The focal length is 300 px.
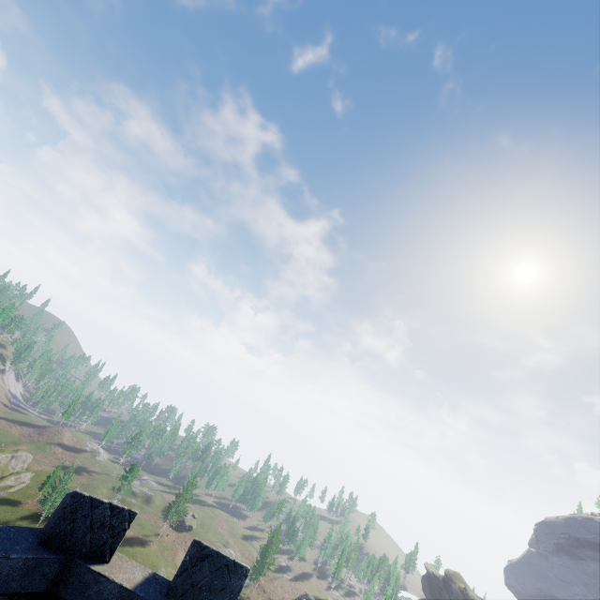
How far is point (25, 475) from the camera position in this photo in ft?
207

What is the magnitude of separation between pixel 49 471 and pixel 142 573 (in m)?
94.7

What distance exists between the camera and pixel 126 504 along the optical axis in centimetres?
7669

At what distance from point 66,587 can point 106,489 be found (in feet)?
322

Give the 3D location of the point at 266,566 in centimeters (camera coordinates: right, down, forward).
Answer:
(-767, 6146, 6912)

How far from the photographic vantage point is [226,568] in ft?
20.6

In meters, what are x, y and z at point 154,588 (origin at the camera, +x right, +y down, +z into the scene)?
(-2.95, 5.83, 6.07)

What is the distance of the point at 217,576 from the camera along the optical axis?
6211 mm

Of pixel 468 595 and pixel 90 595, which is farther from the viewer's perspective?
pixel 468 595

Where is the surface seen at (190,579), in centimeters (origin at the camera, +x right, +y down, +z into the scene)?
(-223, 572, 613)

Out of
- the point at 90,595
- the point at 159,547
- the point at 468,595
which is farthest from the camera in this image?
the point at 468,595

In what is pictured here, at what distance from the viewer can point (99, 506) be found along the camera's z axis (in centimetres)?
613

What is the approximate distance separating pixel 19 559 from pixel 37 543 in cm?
53

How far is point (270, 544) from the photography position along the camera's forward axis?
7088 cm

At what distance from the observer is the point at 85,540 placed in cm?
595

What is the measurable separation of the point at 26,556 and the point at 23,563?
0.35ft

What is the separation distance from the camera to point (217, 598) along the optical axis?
6.08 m

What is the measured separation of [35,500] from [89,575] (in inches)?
3170

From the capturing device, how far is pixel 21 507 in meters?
55.4

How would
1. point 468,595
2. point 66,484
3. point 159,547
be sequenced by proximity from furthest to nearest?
point 468,595
point 159,547
point 66,484

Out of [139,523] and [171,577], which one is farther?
[139,523]

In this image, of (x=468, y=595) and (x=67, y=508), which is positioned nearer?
(x=67, y=508)

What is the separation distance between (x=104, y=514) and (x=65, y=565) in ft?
2.97
